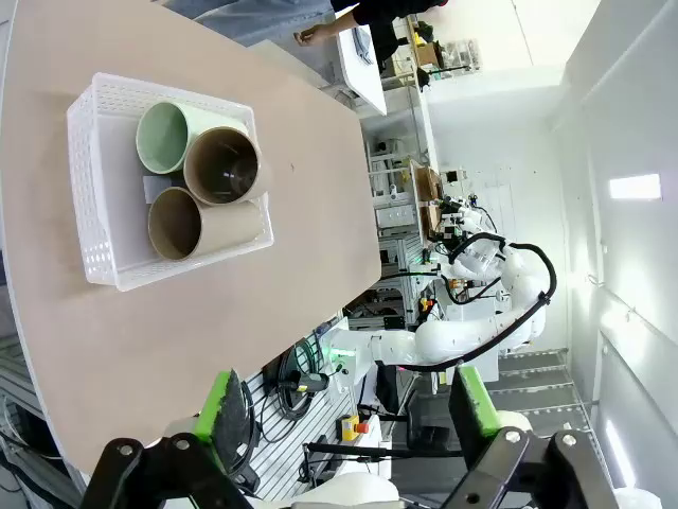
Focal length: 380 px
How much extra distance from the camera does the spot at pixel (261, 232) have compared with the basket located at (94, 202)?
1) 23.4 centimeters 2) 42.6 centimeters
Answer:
1) 23.4 centimeters
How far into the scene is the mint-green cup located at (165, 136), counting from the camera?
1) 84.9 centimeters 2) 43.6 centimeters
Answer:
2) 43.6 centimeters
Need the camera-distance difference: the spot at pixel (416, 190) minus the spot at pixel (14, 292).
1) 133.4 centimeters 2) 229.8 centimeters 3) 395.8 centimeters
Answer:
2) 229.8 centimeters
